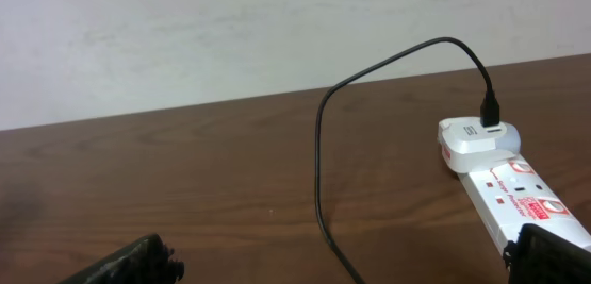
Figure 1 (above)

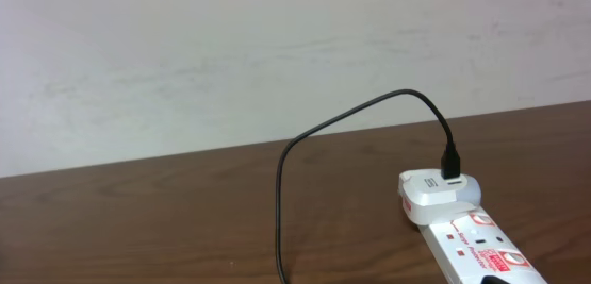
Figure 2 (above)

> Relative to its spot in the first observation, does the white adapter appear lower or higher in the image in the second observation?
lower
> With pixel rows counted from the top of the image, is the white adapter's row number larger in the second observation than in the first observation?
yes
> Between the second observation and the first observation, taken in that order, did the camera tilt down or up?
down
